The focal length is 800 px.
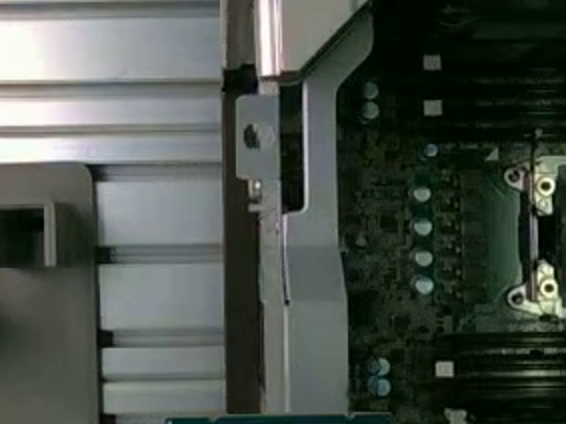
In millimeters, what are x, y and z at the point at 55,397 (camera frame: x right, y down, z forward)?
(-107, 87, 366)

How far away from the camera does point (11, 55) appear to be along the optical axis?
0.377 metres

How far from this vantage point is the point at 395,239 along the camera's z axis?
36.6cm

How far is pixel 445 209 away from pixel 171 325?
0.139m

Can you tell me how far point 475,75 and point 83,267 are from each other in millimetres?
203

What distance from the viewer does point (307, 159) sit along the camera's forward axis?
0.751ft

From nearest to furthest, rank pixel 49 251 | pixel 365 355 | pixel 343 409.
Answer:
pixel 343 409 < pixel 49 251 < pixel 365 355

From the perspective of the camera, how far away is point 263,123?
22.9 centimetres

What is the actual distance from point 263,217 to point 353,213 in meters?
0.089

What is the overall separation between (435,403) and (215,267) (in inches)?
4.67

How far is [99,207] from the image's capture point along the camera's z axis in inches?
14.83

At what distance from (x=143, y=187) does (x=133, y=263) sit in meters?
0.037

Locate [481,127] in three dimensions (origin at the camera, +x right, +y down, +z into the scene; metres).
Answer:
(0.090, -0.039, 0.370)

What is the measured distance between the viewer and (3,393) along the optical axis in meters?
0.364

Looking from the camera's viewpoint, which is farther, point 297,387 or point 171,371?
point 171,371

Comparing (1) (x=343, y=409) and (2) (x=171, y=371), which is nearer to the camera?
(1) (x=343, y=409)

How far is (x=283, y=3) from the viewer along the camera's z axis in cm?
21.8

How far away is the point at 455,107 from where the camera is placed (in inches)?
14.55

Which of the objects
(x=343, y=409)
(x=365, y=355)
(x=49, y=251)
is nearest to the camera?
(x=343, y=409)

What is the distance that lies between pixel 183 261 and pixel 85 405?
0.268 ft

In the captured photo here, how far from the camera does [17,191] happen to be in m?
0.369

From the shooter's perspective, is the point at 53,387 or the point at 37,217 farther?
the point at 53,387

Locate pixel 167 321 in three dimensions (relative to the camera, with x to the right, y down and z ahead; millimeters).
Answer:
(-56, 52, 376)
